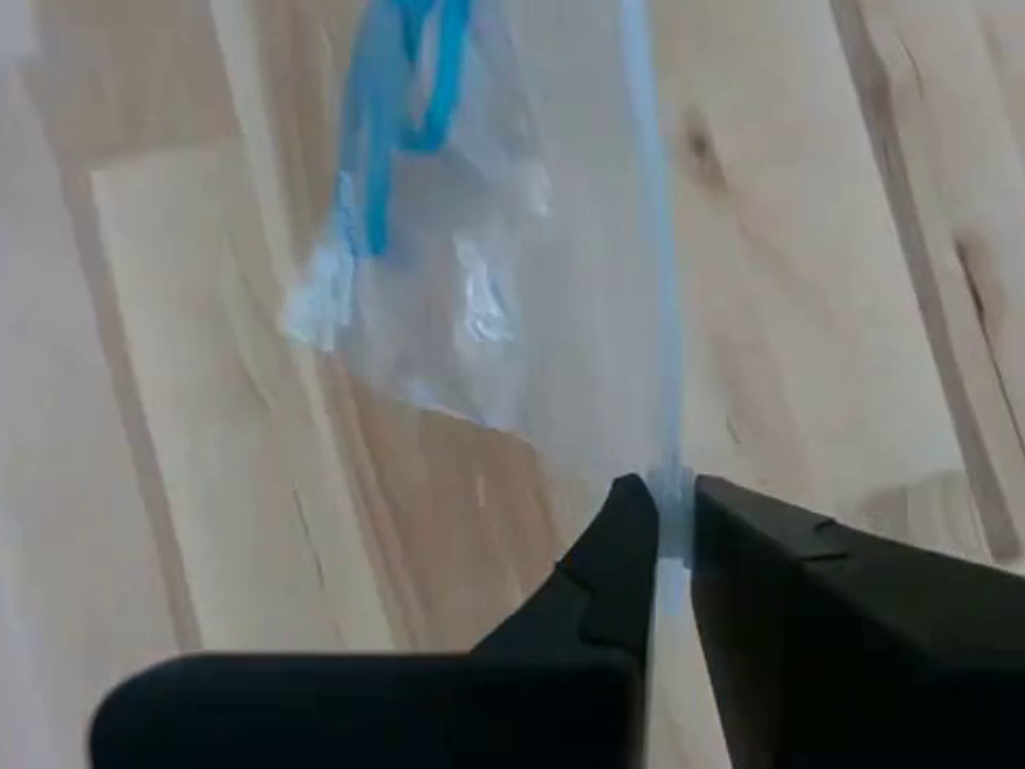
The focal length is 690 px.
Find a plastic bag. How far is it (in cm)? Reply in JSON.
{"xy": [487, 289], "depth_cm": 19.6}
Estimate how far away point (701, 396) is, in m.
0.20
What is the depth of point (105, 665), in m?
0.18
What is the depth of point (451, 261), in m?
0.20
